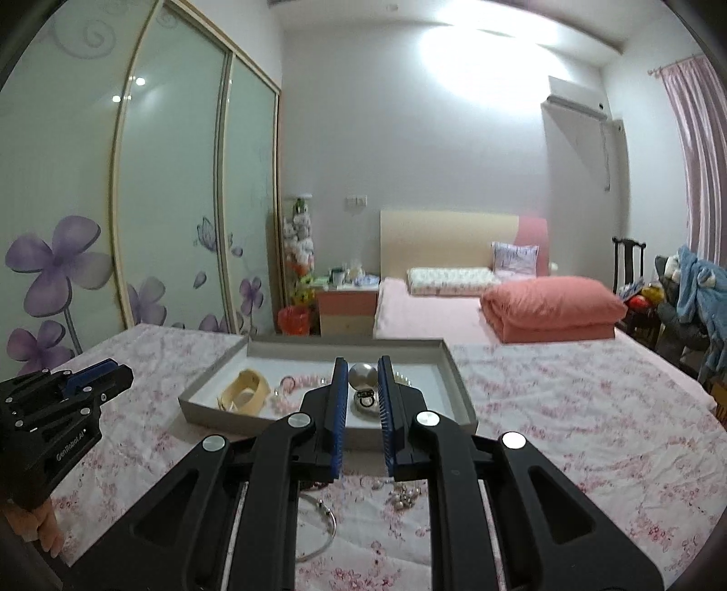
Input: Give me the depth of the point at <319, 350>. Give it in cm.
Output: 43.8cm
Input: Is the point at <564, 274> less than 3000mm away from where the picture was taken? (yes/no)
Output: yes
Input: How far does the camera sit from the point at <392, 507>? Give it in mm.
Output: 179mm
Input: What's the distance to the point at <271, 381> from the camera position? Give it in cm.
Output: 37.0cm
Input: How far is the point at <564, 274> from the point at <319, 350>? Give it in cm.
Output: 260.1cm
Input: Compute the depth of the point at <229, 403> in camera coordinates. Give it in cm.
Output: 29.4cm
